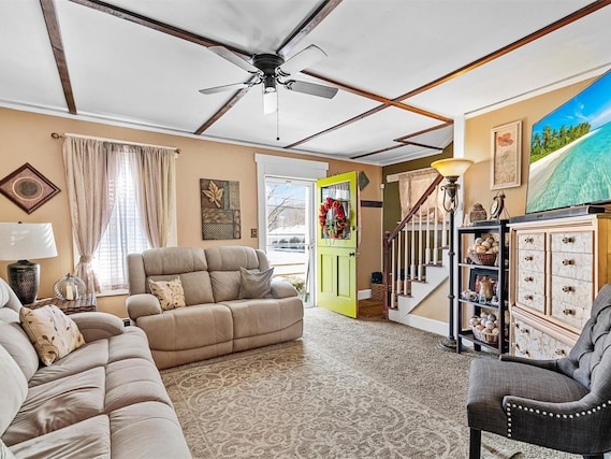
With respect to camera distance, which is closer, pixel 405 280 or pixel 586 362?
pixel 586 362

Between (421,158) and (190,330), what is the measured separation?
14.4 ft

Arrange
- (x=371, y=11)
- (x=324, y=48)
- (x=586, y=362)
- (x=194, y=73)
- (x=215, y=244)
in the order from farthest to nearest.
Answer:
1. (x=215, y=244)
2. (x=194, y=73)
3. (x=324, y=48)
4. (x=371, y=11)
5. (x=586, y=362)

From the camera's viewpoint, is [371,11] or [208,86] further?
[208,86]

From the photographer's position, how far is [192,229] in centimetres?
440

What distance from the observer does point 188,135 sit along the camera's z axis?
436 centimetres

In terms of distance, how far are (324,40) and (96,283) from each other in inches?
135

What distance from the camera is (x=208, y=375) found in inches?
110

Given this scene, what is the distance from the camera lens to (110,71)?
8.64ft

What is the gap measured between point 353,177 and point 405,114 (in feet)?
3.92

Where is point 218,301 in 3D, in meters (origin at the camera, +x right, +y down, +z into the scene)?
(-0.97, 0.81, 3.70)

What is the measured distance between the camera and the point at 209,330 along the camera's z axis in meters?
3.12

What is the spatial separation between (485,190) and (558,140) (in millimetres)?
995

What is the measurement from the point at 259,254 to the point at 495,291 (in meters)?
2.68

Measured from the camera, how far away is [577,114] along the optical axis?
2.15 metres

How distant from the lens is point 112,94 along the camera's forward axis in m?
3.09

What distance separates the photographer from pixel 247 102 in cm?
326

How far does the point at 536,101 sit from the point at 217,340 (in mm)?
3710

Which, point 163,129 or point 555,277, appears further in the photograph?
point 163,129

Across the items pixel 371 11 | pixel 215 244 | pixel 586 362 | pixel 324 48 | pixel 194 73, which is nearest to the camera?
pixel 586 362

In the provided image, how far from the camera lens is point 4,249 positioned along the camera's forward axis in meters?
2.73

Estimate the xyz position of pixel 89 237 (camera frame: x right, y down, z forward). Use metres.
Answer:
(-2.35, 0.08, 3.67)

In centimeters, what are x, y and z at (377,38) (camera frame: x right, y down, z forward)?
(47, -125, 211)
